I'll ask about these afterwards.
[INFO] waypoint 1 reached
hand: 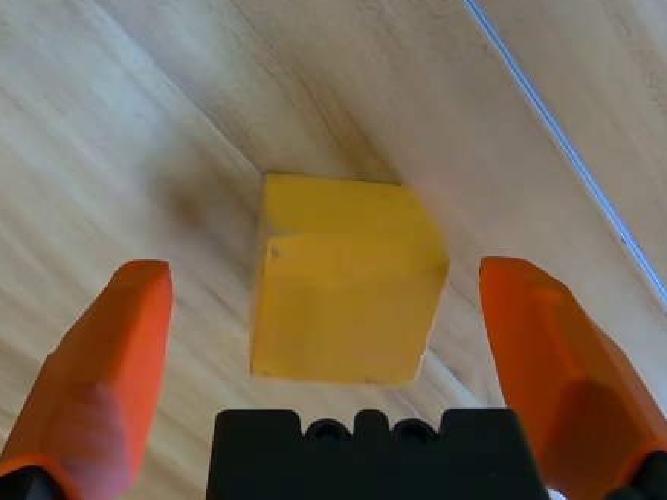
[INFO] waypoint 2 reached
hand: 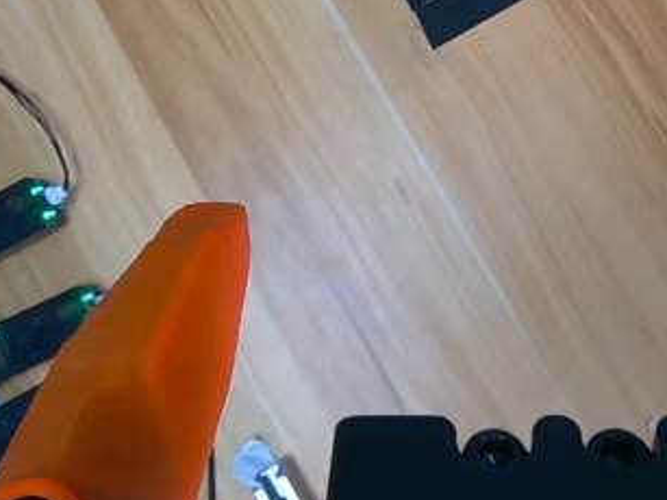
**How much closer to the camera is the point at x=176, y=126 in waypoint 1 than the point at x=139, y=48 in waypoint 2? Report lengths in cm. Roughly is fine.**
24cm.

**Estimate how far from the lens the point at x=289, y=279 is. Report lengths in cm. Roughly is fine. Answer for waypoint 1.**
13cm.

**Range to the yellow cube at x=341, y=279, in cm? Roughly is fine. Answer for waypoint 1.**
13cm.

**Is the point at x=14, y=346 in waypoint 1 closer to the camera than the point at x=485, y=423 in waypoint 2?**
Yes.

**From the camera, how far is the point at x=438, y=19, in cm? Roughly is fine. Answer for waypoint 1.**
14cm.

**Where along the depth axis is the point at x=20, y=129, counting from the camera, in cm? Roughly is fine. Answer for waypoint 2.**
40cm.

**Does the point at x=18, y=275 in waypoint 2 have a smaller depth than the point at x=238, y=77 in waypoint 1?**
No.

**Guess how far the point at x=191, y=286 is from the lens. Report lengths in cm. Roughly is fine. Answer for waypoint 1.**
17cm.

